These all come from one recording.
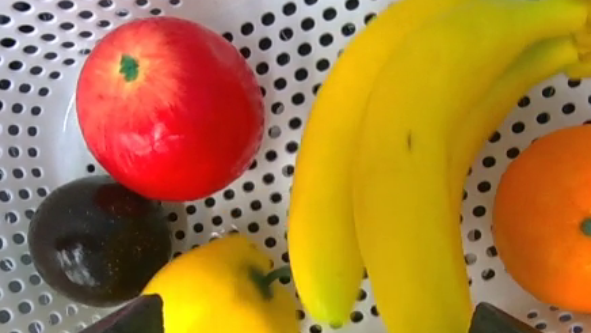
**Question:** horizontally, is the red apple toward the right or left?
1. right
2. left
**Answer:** 2. left

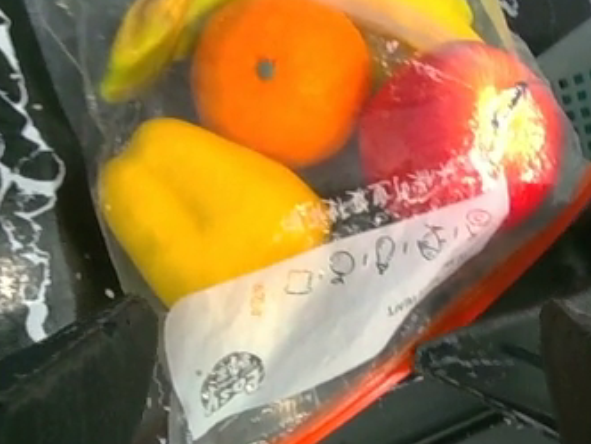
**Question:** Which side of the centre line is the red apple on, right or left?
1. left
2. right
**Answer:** 2. right

